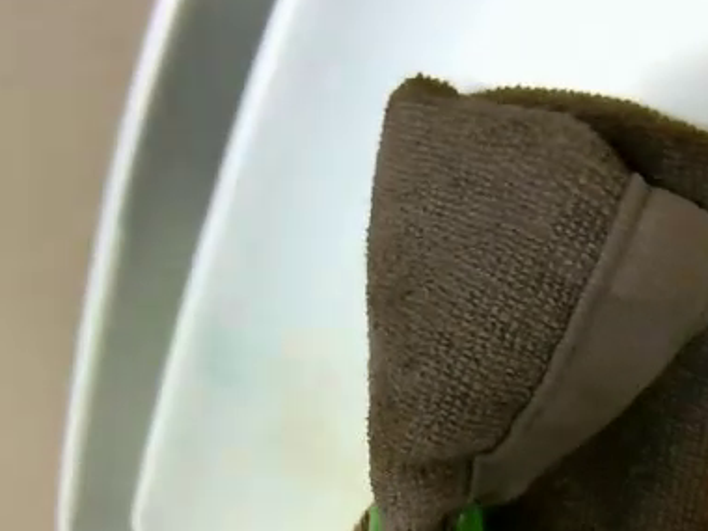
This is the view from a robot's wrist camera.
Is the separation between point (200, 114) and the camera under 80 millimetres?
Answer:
nope
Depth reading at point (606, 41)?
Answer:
About 134 millimetres from the camera.
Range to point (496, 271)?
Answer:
About 99 millimetres from the camera.
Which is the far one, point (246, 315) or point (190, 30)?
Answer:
Point (246, 315) lies farther out.
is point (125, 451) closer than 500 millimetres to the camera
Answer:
yep
